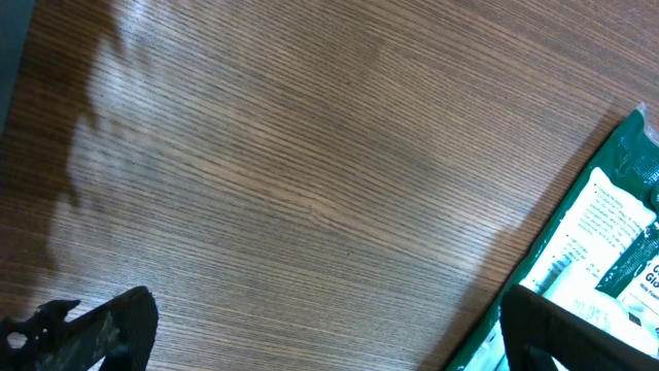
- 20 cm forward along the gripper axis — would that still leave it short of the packet at <604, 215>? Yes or no?
- no
- To grab the packet at <604, 215>, do I steer left or right? Tell me briefly.
- Right, I think.
